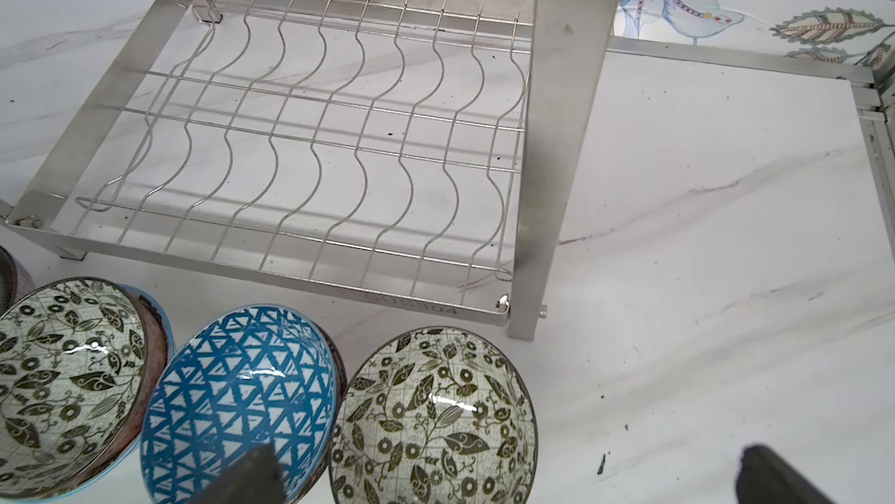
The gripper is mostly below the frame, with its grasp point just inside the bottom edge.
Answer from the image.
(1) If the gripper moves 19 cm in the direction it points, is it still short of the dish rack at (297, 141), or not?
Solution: yes
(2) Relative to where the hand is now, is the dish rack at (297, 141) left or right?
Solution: left
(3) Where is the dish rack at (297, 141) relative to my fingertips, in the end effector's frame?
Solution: 19.1 cm left, 6.1 cm down and 35.9 cm forward
